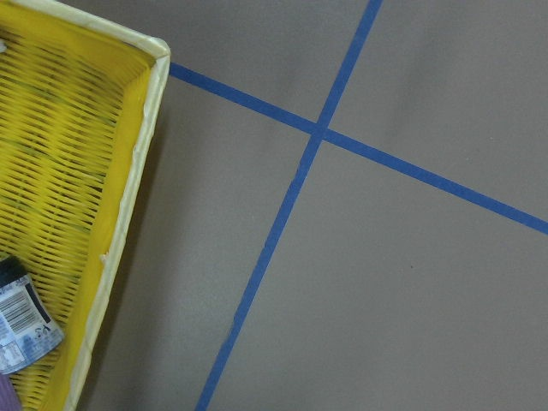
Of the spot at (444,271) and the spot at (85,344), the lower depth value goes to the spot at (85,344).
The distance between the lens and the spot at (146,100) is 24.6 cm.
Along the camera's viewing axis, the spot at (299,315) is 35.6 cm out.
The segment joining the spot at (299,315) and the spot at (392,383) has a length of 11.5 cm.
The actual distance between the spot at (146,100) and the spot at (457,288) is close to 30.7 cm.
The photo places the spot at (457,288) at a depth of 36.1 cm.
